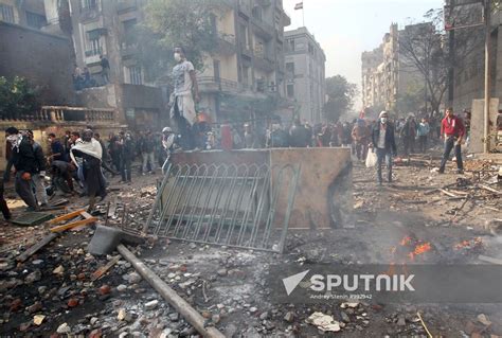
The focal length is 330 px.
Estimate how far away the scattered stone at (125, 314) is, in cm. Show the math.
Endpoints: (116, 315), (132, 315)
True size ≈ 15.3 cm
Apparent size = 132 − 116 = 16 px
Depth = focal length × true size / apparent size = 330 × 15.3 / 16 = 315.6 cm
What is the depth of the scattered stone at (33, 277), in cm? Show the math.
Endpoints: (24, 280), (41, 273)
True size ≈ 22.6 cm
Apparent size = √((41 − 24)² + (280 − 273)²) = 18 px
Depth = focal length × true size / apparent size = 330 × 22.6 / 18 = 414.3 cm
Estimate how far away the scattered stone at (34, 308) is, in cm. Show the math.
Endpoints: (28, 311), (41, 302)
True size ≈ 16.7 cm
Apparent size = √((41 − 28)² + (311 − 302)²) = 16 px
Depth = focal length × true size / apparent size = 330 × 16.7 / 16 = 344.4 cm
